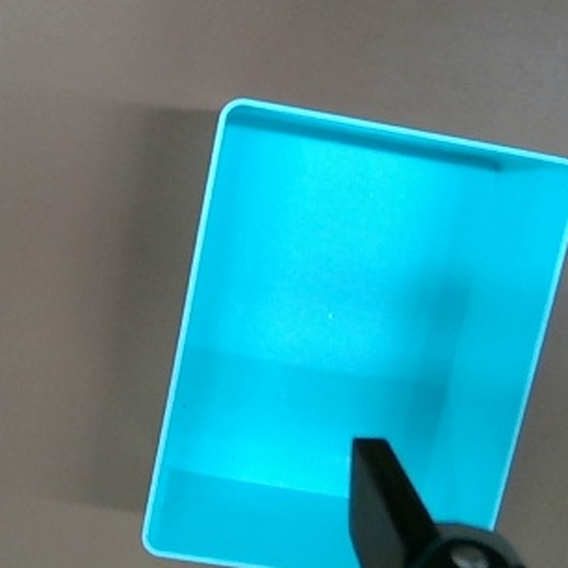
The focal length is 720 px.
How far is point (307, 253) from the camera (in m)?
0.572
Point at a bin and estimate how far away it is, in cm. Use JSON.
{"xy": [366, 353], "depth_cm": 58.4}
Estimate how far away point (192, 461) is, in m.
0.593
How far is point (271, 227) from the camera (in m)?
0.569
